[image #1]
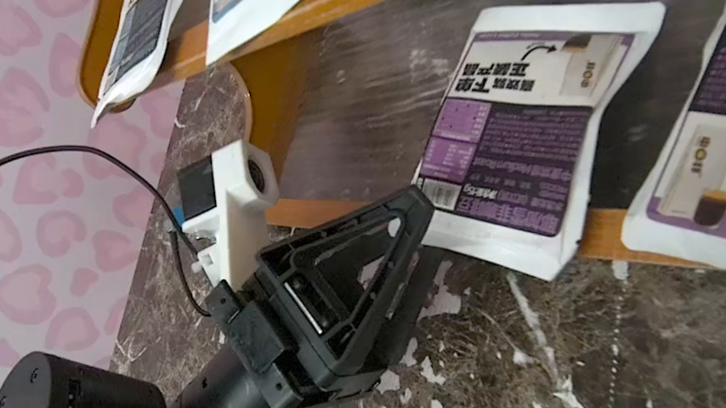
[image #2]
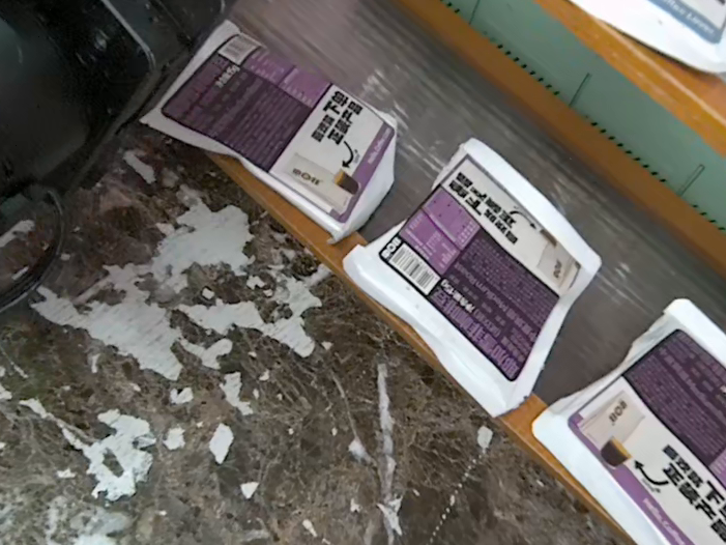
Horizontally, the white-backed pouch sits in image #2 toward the right.
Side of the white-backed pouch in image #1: right.
